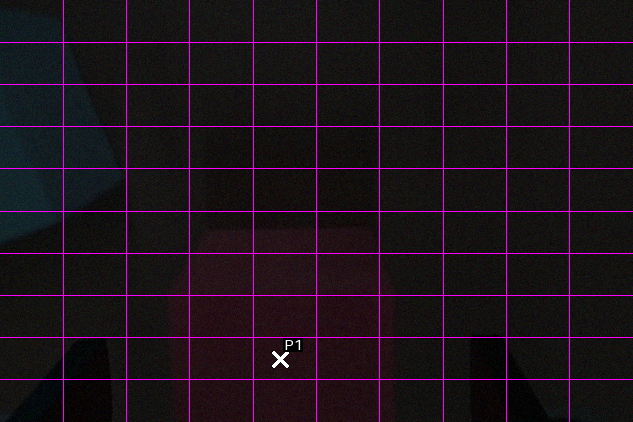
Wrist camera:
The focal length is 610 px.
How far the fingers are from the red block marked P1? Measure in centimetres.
0.5 centimetres

